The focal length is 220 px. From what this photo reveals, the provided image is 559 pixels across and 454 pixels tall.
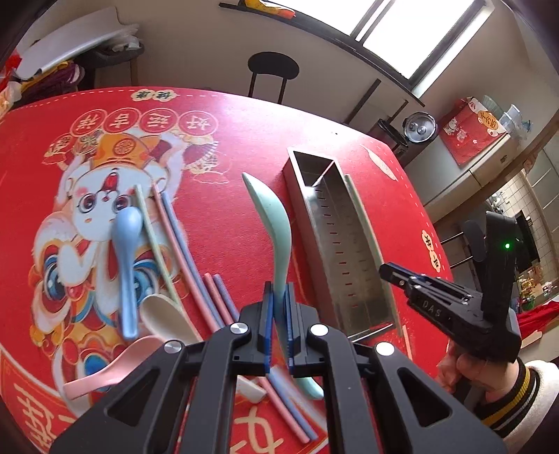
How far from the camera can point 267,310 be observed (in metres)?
0.089

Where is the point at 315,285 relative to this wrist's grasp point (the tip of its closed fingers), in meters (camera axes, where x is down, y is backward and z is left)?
(0.030, -0.124, -0.046)

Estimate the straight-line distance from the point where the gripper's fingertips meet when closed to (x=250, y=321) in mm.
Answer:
48

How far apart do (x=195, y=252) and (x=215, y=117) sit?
269 mm

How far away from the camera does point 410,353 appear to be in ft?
0.873

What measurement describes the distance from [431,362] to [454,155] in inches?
66.35

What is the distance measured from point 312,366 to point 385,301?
0.757 ft

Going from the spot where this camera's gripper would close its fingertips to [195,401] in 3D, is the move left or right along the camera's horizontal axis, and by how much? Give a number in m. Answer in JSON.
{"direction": "left", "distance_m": 0.020}

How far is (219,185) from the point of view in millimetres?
278

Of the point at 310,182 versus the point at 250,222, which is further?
the point at 310,182

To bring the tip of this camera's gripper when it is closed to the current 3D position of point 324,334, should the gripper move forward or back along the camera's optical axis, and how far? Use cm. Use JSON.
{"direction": "back", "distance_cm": 5.9}

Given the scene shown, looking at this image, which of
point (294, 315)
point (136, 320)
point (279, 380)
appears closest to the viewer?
point (294, 315)

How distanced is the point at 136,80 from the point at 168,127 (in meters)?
0.910

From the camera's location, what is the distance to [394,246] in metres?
0.373

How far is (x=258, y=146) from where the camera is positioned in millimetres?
349

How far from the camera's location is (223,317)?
0.651ft

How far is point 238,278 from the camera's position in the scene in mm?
229

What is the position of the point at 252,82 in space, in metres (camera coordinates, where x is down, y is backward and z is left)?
(-0.633, -0.748, 0.107)

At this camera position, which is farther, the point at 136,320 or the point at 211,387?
the point at 136,320

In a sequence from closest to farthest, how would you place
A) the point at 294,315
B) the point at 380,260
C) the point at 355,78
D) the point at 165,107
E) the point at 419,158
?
1. the point at 294,315
2. the point at 380,260
3. the point at 165,107
4. the point at 355,78
5. the point at 419,158

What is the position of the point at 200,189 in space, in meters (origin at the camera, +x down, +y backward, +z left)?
(-0.056, -0.264, 0.101)

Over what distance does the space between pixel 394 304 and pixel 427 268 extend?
0.237m

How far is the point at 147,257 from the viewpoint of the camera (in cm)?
19.6

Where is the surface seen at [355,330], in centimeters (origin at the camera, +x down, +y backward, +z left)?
(12.9, -25.0, -10.3)

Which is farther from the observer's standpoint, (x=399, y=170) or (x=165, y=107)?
(x=399, y=170)

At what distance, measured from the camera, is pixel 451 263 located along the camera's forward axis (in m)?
2.027

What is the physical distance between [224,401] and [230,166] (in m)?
0.303
